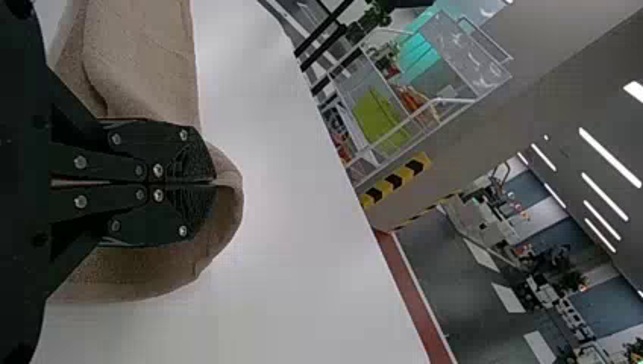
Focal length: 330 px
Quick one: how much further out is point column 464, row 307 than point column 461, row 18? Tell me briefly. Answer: It's 1.46 m deeper.
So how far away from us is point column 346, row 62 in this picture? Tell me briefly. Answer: Approximately 2.23 m.
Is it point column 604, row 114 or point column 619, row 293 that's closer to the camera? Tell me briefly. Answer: point column 604, row 114
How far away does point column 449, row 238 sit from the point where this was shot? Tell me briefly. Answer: Estimated at 5.37 m.
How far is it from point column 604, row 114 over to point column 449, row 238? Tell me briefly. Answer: They're about 2.73 m apart.
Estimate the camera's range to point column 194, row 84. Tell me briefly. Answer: Roughly 0.47 m from the viewpoint.
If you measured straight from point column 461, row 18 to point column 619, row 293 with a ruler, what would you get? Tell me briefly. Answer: Around 10.54 m, point to point.
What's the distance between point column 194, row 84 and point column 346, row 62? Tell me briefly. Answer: I get 1.91 m.
